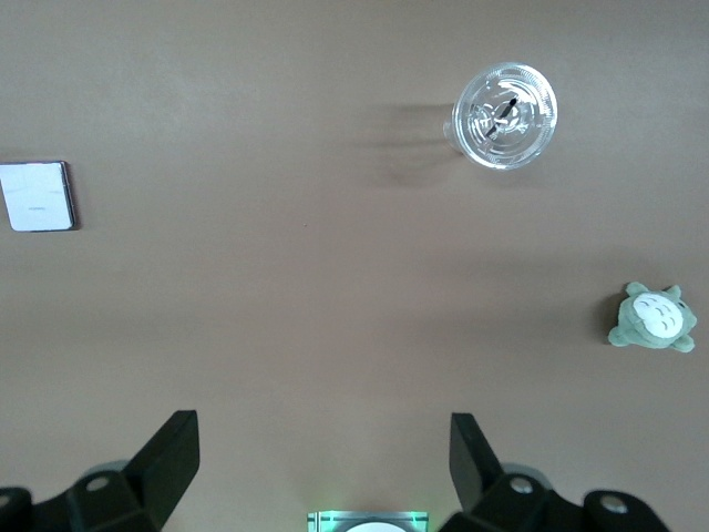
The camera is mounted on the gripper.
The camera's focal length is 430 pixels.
Query: So how far away from us is the spot at pixel (554, 231) in this picture?
1) 58.4 centimetres
2) 26.8 centimetres
Result: 1
Query: Estimate the camera's range to the spot at pixel (20, 368).
1) 61.5 centimetres
2) 35.3 centimetres
Result: 1
Query: Which is nearer to us in this shot, the spot at pixel (361, 32) or the spot at pixel (556, 461)?
1) the spot at pixel (556, 461)
2) the spot at pixel (361, 32)
Result: 2
